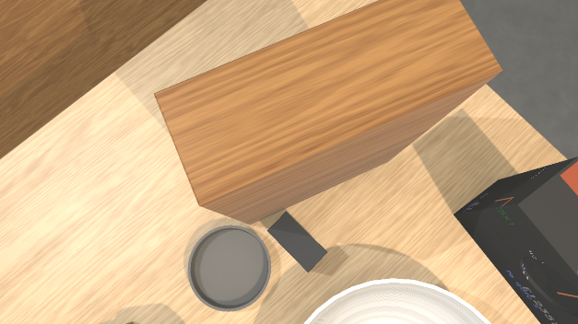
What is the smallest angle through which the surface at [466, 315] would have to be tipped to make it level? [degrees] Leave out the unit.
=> 63
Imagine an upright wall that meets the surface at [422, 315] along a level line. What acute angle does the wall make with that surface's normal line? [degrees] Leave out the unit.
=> 40
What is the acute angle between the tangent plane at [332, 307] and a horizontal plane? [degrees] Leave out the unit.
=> 60
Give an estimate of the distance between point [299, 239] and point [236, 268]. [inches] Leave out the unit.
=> 2.7
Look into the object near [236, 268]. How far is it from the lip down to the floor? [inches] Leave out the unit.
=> 0.4
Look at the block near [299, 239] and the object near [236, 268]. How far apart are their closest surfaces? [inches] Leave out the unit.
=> 0.4
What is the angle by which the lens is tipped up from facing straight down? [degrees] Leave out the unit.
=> 12
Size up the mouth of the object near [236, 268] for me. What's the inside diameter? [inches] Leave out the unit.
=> 2.7
